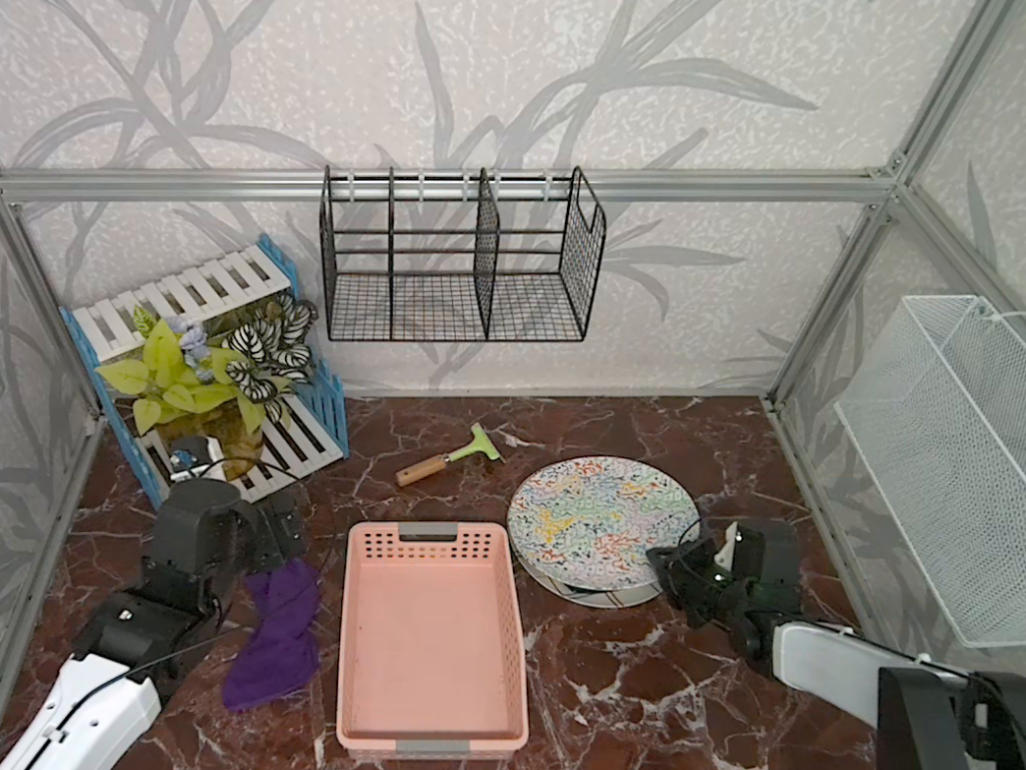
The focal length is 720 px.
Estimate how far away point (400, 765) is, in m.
0.847
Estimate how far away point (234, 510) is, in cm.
58.5
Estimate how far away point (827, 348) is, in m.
1.154
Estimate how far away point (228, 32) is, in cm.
83.8
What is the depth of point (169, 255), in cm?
106.7
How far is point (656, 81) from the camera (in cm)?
88.5
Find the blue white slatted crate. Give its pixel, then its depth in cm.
(97, 327), 92.6 cm
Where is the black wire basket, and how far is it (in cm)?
(404, 257), 106.2 cm
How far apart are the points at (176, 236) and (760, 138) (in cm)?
80.3
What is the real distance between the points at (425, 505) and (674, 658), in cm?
40.1
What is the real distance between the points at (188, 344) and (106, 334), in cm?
10.8
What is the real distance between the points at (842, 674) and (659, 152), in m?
0.687
